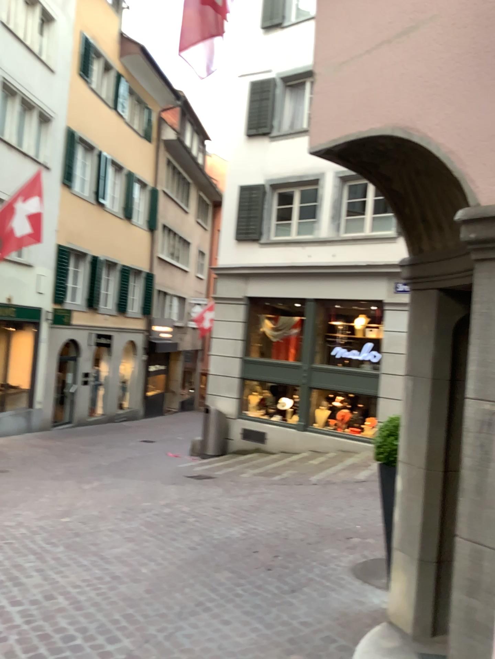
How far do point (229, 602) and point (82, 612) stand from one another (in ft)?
3.20

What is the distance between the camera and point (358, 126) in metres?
2.54

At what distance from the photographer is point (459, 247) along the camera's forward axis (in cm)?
283

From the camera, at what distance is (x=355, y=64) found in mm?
2592

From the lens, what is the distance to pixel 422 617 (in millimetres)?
3096

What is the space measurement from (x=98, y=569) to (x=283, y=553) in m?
1.57

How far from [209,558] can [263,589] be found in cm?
68

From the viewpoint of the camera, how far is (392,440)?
382 cm

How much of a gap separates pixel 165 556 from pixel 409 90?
3886 mm

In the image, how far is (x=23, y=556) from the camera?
429 cm

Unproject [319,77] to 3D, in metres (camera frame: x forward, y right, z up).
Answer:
(2.77, 0.36, 1.26)

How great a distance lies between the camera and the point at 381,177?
10.1ft

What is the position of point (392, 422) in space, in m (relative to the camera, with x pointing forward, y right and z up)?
(3.82, 0.99, -0.66)

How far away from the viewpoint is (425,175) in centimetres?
282

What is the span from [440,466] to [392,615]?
94cm

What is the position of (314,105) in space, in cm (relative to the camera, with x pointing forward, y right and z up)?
(276, 33, 111)

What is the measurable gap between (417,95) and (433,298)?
4.10 ft

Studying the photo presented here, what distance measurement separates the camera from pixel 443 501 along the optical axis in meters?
3.18
